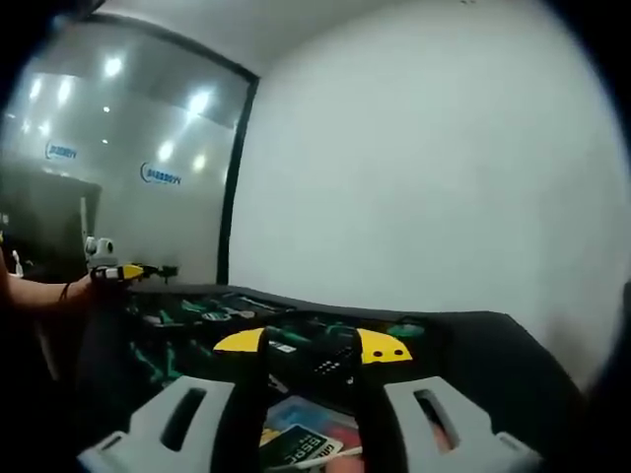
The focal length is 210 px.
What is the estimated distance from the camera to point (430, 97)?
525 mm

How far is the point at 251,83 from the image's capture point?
1.245 metres

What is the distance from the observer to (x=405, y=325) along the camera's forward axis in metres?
0.287

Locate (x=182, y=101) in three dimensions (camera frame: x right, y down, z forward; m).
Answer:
(-0.780, -0.808, 0.868)

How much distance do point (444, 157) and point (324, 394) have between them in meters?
0.642

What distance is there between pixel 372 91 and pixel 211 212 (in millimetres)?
1011

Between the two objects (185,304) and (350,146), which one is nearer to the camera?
(185,304)

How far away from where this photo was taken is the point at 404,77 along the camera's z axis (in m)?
0.585

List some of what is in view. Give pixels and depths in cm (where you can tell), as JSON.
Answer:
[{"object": "toolbox", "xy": [212, 313], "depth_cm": 33.5}, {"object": "glass partition", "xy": [118, 177]}]

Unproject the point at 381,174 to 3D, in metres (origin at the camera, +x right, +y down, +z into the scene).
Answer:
(0.217, -0.196, 0.625)

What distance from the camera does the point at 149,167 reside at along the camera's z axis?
2.529ft

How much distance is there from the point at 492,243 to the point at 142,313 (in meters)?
0.785

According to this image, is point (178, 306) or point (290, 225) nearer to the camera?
point (178, 306)

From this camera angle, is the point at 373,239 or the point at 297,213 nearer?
the point at 373,239

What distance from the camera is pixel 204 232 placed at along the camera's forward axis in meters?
1.035

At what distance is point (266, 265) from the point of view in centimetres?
89.3

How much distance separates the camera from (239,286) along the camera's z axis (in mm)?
1010

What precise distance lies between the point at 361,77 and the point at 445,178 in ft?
1.966
